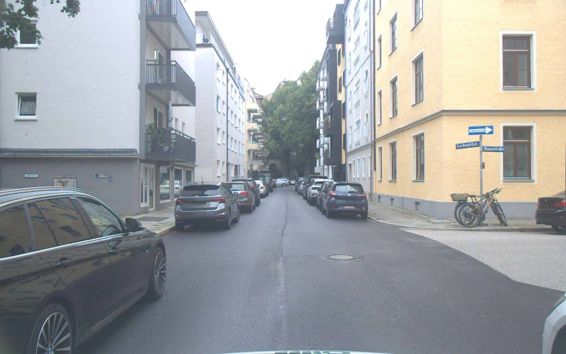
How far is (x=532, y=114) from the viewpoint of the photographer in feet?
59.0

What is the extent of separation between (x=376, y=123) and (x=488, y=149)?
15.0m

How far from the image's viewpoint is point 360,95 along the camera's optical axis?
35921mm

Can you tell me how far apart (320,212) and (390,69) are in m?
9.10

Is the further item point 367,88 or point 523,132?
point 367,88

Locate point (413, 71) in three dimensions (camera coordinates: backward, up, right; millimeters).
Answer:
(-22070, 4522, 5829)

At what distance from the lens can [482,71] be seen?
18.0 meters

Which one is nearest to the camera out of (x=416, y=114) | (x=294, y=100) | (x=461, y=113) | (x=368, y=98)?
(x=461, y=113)

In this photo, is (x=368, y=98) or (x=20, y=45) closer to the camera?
(x=20, y=45)

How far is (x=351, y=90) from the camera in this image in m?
40.8

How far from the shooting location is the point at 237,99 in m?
57.9

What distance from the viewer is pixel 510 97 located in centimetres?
1798

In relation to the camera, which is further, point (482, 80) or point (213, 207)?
point (482, 80)

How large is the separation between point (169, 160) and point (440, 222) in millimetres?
13915

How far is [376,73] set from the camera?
30579 millimetres

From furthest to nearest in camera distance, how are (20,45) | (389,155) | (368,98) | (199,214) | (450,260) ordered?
(368,98) → (389,155) → (199,214) → (450,260) → (20,45)

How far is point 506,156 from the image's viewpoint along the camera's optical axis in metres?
18.6

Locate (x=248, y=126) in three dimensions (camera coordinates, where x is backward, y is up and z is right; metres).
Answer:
(-69.68, 6.57, -5.68)

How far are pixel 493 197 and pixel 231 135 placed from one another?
3935cm

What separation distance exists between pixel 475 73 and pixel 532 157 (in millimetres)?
3758

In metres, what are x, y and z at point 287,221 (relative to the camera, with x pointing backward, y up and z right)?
(-17.40, -1.66, 0.01)

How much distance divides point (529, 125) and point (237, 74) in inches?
1779

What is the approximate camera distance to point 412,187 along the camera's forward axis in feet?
72.8
